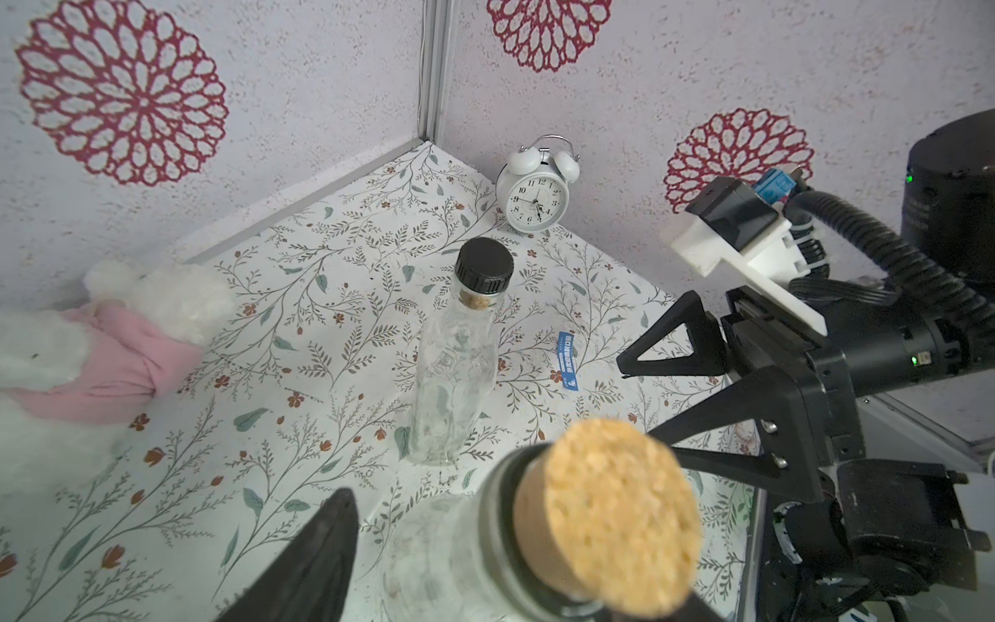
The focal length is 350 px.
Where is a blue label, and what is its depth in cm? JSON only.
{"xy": [567, 359], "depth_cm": 46.3}
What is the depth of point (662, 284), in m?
0.65
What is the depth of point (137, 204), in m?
0.40
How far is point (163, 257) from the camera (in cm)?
44.3
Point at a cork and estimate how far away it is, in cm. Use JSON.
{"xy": [608, 512], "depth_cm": 5.1}
